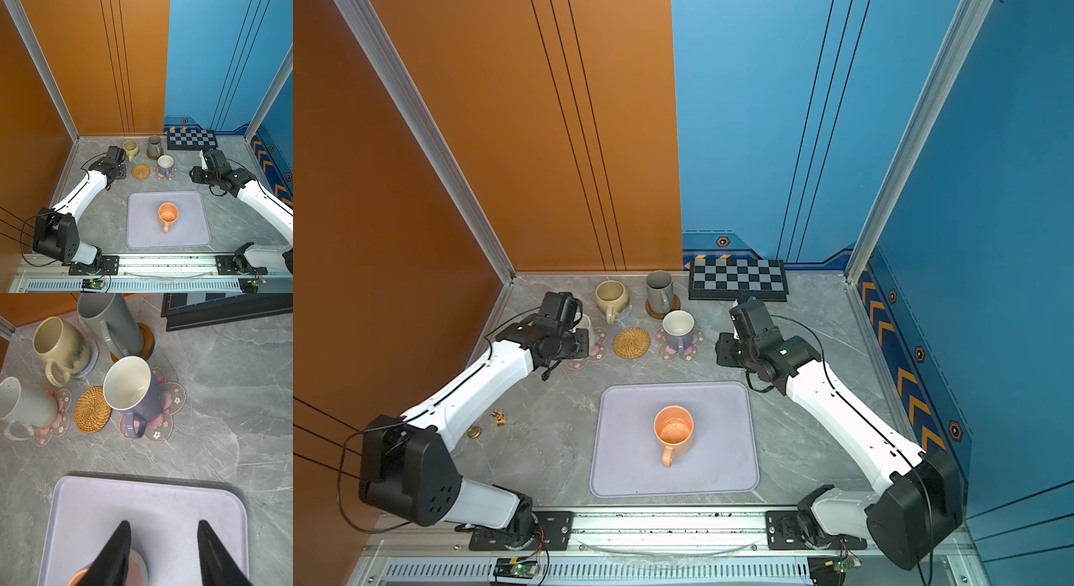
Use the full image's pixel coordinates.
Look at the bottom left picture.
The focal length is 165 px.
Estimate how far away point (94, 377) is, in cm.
41.1
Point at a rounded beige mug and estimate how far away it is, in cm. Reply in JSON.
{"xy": [62, 343], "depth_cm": 33.6}
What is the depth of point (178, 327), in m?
0.35
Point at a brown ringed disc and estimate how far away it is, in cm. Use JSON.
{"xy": [149, 339], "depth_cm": 36.5}
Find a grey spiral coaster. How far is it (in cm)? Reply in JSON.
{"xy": [92, 359], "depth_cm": 41.7}
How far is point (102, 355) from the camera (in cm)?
41.7
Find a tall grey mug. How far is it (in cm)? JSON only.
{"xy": [112, 320], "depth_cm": 27.9}
